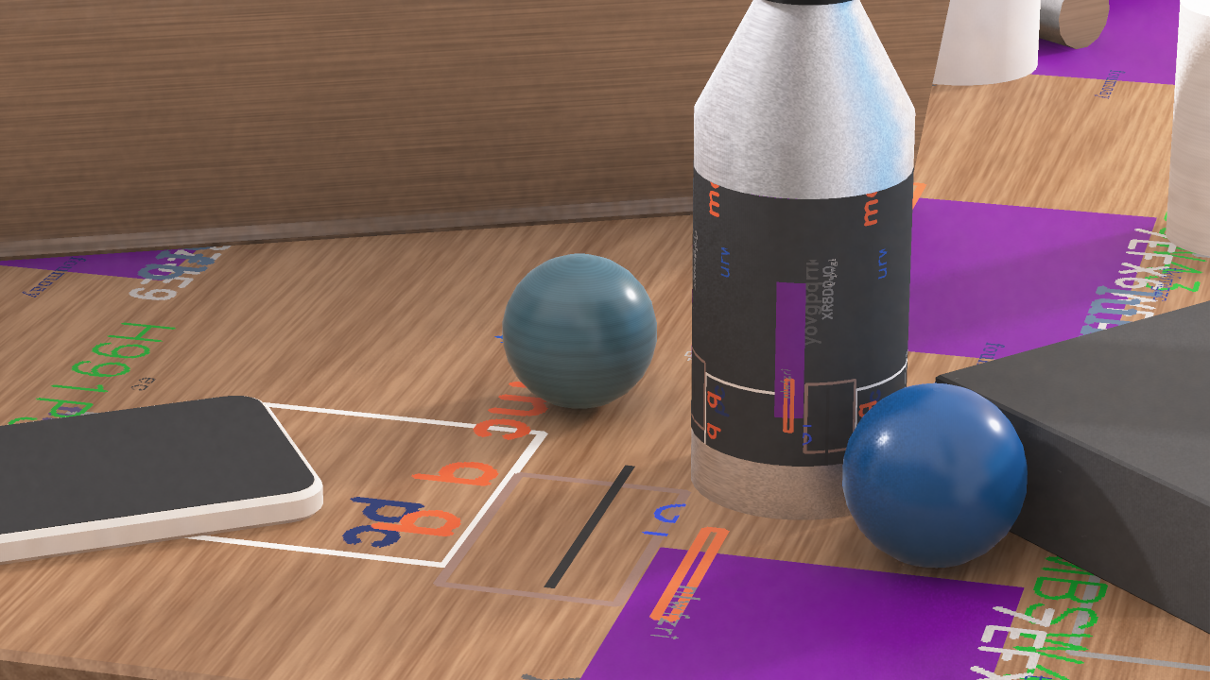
Operator: What is the depth value of the spot at (230, 74)?
Robot: About 100.9 centimeters
Operator: Estimate depth: the ball seen at (934, 475).
Robot: About 81.0 centimeters
Operator: What's the depth of the laptop seen at (362, 115) in this frame?
Robot: About 103.1 centimeters
Operator: depth from camera for the spot at (937, 42)
Robot: About 105.2 centimeters
Operator: Report the point-to-point distance between the laptop seen at (362, 115) and the ball seen at (934, 475).
Robot: About 28.7 centimeters
Operator: Let me know the depth of the spot at (85, 8).
Robot: About 98.0 centimeters
Operator: Assess if the spot at (924, 331) is at a larger distance from the camera than the spot at (666, 655).
Robot: Yes
Operator: Tell me the distance from the camera to the spot at (1131, 188).
Robot: About 111.2 centimeters
